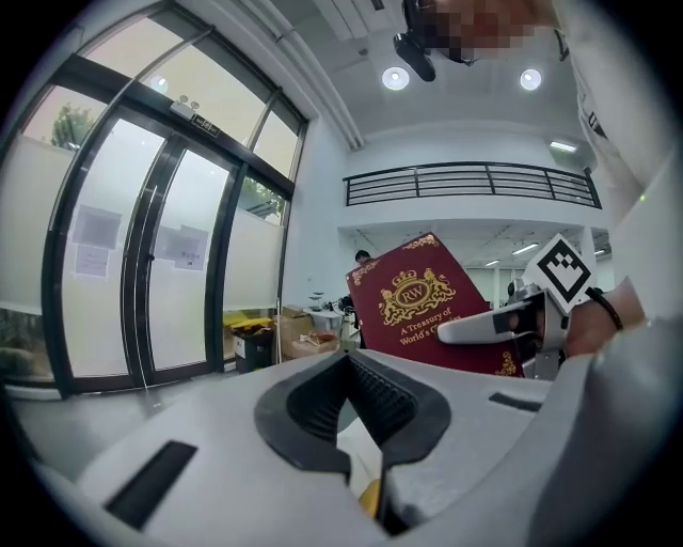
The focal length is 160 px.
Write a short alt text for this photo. Hand-held gripper holding a dark red book indoors
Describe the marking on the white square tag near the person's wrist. Black-and-white pixelated fiducial marker
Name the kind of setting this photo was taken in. Indoor room with high ceiling and glass doors
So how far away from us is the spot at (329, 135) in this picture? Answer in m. 2.96
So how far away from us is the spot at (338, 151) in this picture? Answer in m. 3.35
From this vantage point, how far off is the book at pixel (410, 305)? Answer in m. 0.19
